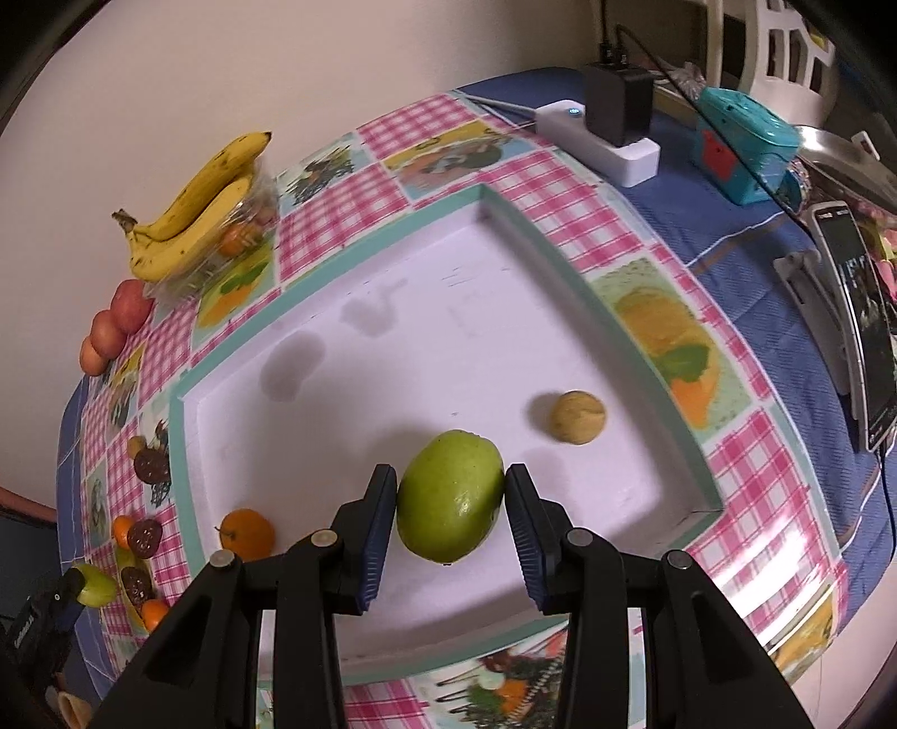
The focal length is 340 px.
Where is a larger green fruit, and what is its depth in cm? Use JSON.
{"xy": [450, 497], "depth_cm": 10.6}
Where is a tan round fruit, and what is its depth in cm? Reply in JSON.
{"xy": [578, 418], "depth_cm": 14.0}
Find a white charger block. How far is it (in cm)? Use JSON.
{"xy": [600, 146], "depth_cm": 19.8}
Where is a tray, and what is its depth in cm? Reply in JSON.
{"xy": [426, 337], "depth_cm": 19.8}
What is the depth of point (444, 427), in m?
0.18
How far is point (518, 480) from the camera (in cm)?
10.2
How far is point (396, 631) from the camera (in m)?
0.14
